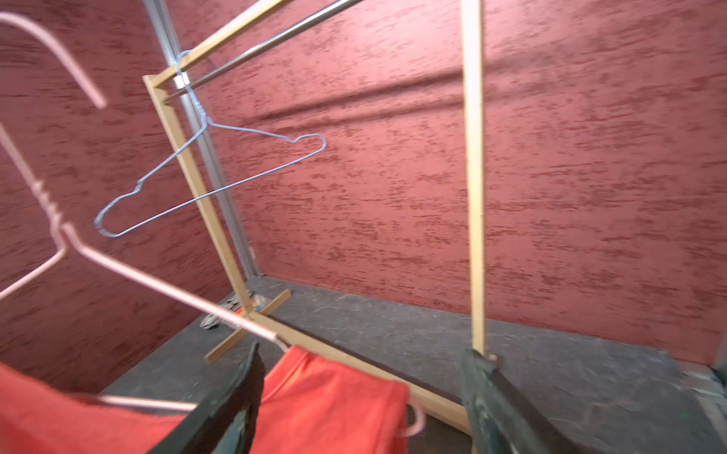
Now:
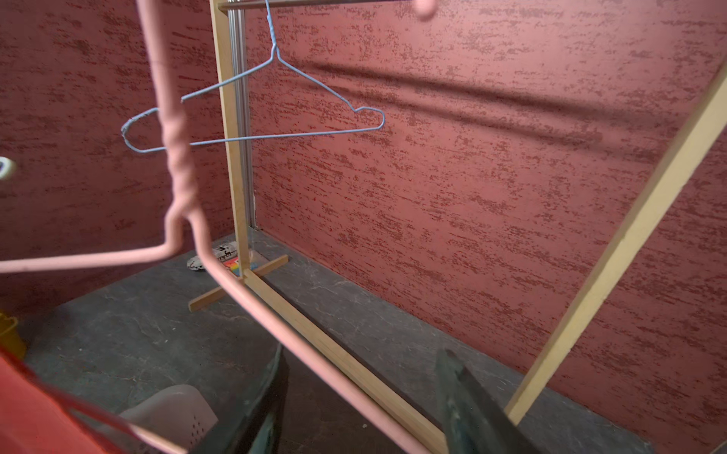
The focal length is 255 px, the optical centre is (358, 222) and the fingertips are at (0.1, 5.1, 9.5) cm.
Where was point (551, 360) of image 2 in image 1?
[475, 286]
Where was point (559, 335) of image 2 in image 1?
[470, 265]
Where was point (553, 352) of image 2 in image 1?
[473, 279]
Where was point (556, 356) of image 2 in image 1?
[476, 280]
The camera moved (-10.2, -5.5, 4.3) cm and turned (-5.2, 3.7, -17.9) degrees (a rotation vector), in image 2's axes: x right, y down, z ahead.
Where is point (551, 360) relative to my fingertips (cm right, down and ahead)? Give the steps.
In image 1: (475, 286)
Lens distortion: small
Without the rotation = (475, 286) rotated by (5.2, -3.7, 17.9) degrees = (433, 290)
Parallax in x = 433 − 551 = -118 px
Pixels from centre = 433 − 358 = 75 px
Depth = (focal length × move right − pixels from centre × move ahead) / parallax = (255 × (-10.2) − 75 × 4.3) / (-118) = (-2601 − 322.5) / (-118) = -2923.5 / (-118) = 24.8 cm
Right of the camera ≈ 18.8 cm
Down from the camera ≈ 12.6 cm
Offset = (right, down, depth) − fingertips = (18.8, 12.6, 24.8) − (0.1, 5.1, 9.5) = (18.7, 7.5, 15.3) cm
Is that point where the fingertips would close? no
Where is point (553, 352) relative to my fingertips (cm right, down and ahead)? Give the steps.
In image 1: (473, 279)
Lens distortion: small
Without the rotation = (473, 279) rotated by (5.2, -3.7, 17.9) degrees = (433, 283)
Parallax in x = 433 − 553 = -120 px
Pixels from centre = 433 − 358 = 75 px
Depth = (focal length × move right − pixels from centre × move ahead) / parallax = (255 × (-10.2) − 75 × 4.3) / (-120) = (-2601 − 322.5) / (-120) = -2923.5 / (-120) = 24.4 cm
Right of the camera ≈ 18.6 cm
Down from the camera ≈ 11.6 cm
Offset = (right, down, depth) − fingertips = (18.6, 11.6, 24.4) − (0.1, 5.1, 9.5) = (18.5, 6.5, 14.9) cm
Is that point where the fingertips would close? no
